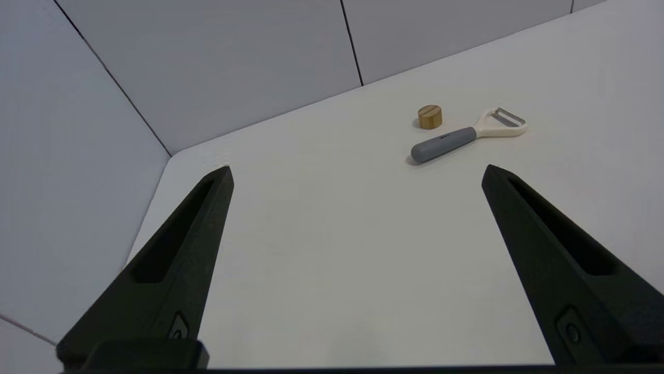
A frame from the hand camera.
> Which of these is closer to the viewer: point (80, 70) or point (438, 212)?
Point (438, 212)
> Straight-line distance, point (343, 257) to point (438, 212), in metres?
Approximately 0.114 m
> So how far away from us is point (511, 183) in this picture, in metres?
Approximately 0.109 m
> Point (125, 330) — depth, in metres?
Approximately 0.063 m
> how far point (102, 174) from point (125, 330)
Measure in metres.
Approximately 0.493 m
